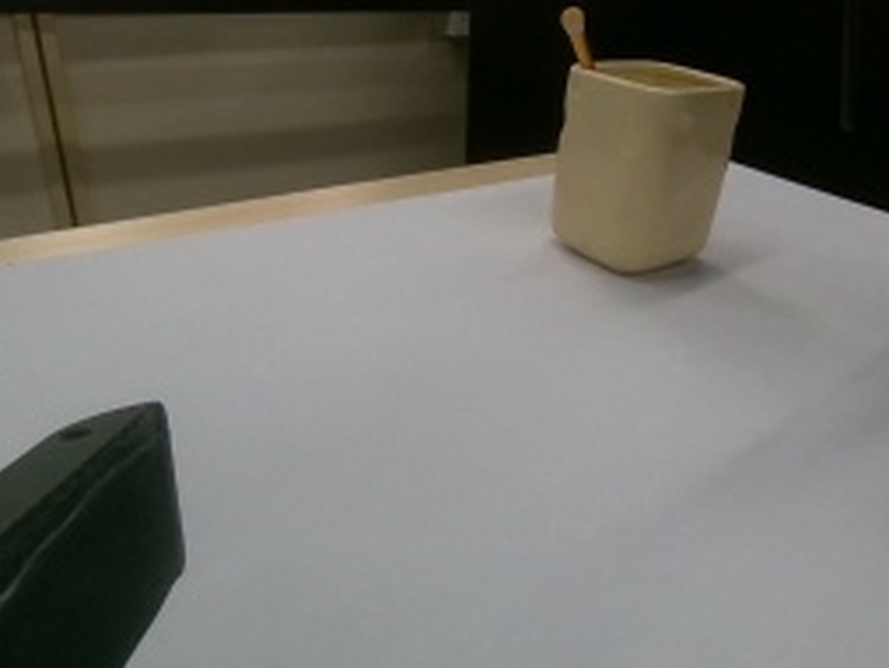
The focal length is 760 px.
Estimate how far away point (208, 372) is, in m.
0.34
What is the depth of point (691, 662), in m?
0.22
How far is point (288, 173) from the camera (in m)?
1.71
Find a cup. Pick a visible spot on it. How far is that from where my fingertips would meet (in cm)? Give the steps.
Where the fingertips would meet: pixel (531, 429), depth ≈ 11.4 cm
Cup: pixel (642, 166), depth ≈ 42.3 cm
Ahead = object depth - fingertip depth = 42.3 - 11.4 = 30.9 cm
Right of the fingertips ≈ 8.8 cm
Down from the fingertips ≈ -12.6 cm
Total distance = sqrt(ahead^2 + right^2 + down^2) = sqrt(30.9^2 + 8.8^2 + (-12.6)^2) = 34.5 cm
